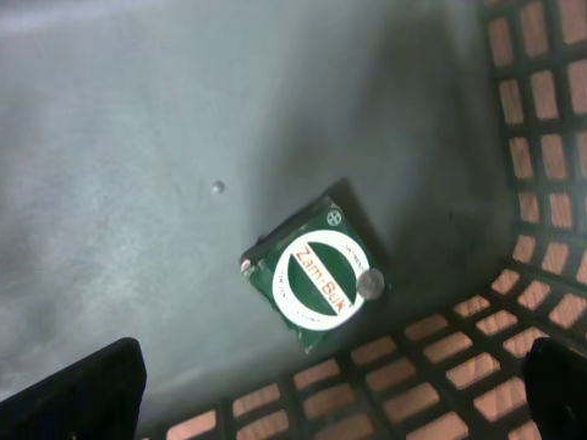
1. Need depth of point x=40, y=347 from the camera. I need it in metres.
~0.219 m.
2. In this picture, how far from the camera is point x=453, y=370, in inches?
~7.8 in.
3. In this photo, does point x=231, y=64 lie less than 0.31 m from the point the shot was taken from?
Yes.
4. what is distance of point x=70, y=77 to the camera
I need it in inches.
~8.0 in.
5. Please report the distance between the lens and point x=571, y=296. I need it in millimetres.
~202 mm.
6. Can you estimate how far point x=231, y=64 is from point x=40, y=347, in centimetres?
~18.0 cm.
